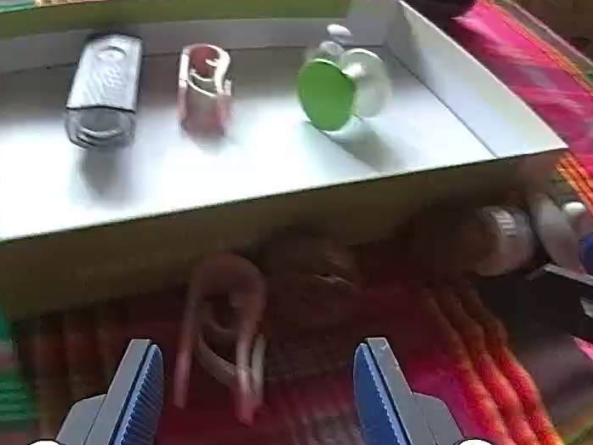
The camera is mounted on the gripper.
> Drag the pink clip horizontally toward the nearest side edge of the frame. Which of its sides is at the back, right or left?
right
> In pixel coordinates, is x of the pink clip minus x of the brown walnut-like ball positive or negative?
negative
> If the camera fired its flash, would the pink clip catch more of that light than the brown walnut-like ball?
no
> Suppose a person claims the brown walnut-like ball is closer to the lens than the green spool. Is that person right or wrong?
right
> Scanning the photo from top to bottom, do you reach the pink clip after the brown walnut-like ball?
no
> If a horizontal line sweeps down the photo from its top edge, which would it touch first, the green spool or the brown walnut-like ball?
the green spool
